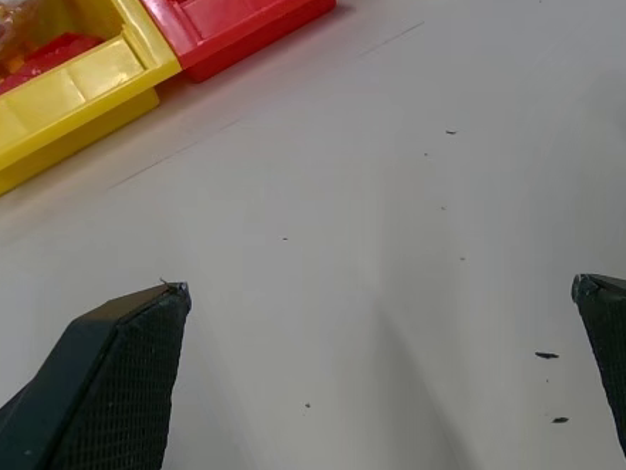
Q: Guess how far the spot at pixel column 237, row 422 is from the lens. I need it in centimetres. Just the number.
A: 16.1
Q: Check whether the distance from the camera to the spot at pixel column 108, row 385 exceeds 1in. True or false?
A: true
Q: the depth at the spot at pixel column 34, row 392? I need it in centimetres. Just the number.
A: 6.4
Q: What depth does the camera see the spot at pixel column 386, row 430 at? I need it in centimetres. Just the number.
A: 15.1
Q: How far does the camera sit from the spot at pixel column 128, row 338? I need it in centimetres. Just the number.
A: 7.5
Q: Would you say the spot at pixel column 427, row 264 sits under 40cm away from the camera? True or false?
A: true
